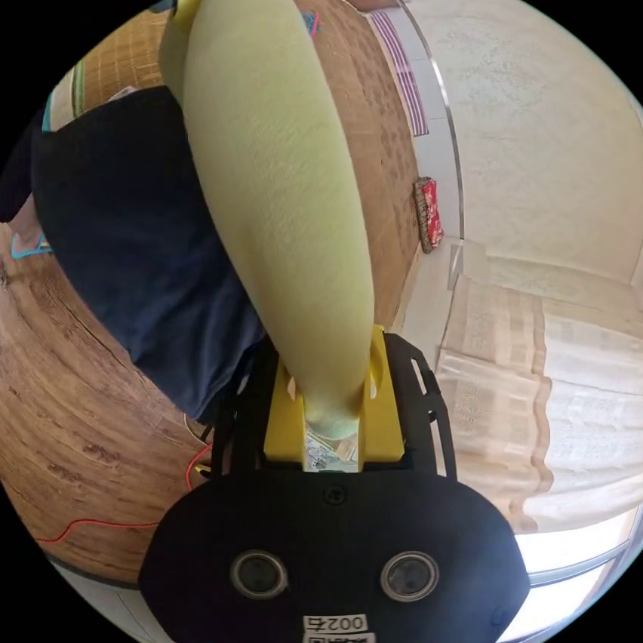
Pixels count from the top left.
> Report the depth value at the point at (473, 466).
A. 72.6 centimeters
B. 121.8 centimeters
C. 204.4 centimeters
A
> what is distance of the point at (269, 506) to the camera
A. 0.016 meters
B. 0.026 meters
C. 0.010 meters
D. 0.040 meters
D
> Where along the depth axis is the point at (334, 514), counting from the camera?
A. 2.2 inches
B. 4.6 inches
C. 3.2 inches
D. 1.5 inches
D
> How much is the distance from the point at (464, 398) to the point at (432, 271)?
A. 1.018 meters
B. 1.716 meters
A
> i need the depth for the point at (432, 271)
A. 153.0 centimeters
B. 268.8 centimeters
A
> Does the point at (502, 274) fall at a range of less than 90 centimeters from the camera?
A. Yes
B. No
B
